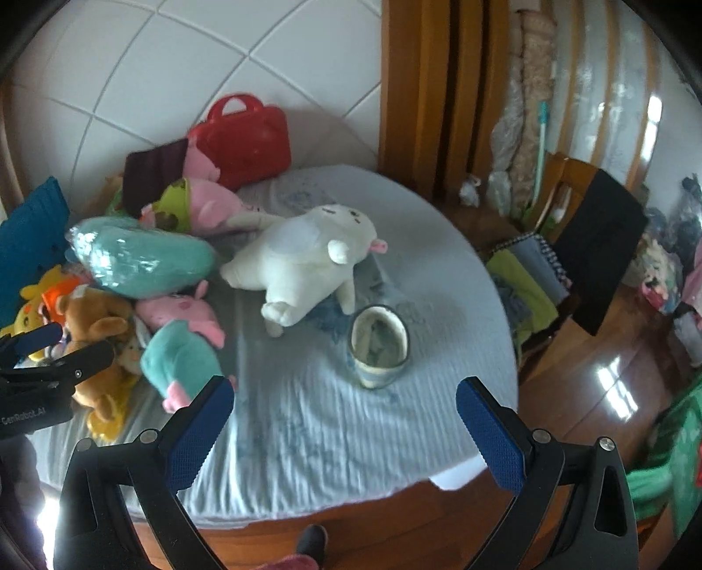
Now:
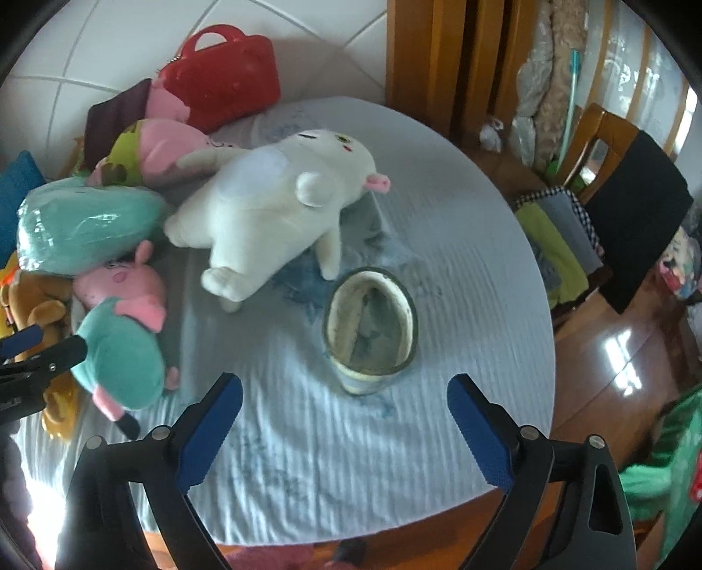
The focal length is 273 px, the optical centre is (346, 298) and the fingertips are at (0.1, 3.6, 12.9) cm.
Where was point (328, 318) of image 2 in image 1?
[351, 337]
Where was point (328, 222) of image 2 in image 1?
[347, 275]
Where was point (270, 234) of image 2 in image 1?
[312, 281]
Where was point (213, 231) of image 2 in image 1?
[268, 277]
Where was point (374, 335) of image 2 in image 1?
[380, 350]
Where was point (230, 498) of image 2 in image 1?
[278, 471]
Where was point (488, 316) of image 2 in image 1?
[460, 335]
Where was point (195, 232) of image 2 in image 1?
[249, 277]
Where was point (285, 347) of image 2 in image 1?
[319, 359]
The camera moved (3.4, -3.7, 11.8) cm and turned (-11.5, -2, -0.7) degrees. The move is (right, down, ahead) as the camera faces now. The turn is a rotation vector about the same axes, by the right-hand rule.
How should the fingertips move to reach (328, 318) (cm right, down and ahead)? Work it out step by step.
Match in image 1: (351, 337)
Lens distortion: small
With the camera's turn undone = (351, 337) rotated by (11.5, 2, 0.7) degrees = (360, 282)
Shift in y = 282 - 318 = -36 px
Pixels from centre = 282 - 298 = -16 px
Depth = (focal length * move down - pixels from centre * move ahead) / shift = (273 * (-3.7) - (-16) * 11.8) / (-36) = (-1010.1 - (-188.8)) / (-36) = -821.3 / (-36) = 22.8 cm
Right of the camera = (x - centre x) * depth / focal length = (328 - 346) * 22.8 / 273 = -1.5 cm
Down from the camera = (y - centre y) * depth / focal length = (318 - 298) * 22.8 / 273 = 1.7 cm
Offset = (right, down, depth) - fingertips = (-1.5, 1.7, 22.8) - (0.1, 3.6, 12.9) = (-1.6, -1.9, 9.9) cm
If I closed now, would that point be between the fingertips? no
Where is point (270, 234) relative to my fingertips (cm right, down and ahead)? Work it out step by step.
Match in image 1: (312, 281)
Lens distortion: too large to triangulate
Depth ≈ 22.0 cm
Right of the camera ≈ -6.4 cm
Down from the camera ≈ -5.5 cm
Offset = (right, down, depth) - fingertips = (-6.4, -5.5, 22.0) - (0.1, 3.6, 12.9) = (-6.5, -9.1, 9.1) cm
If I closed now, would that point be between the fingertips? no
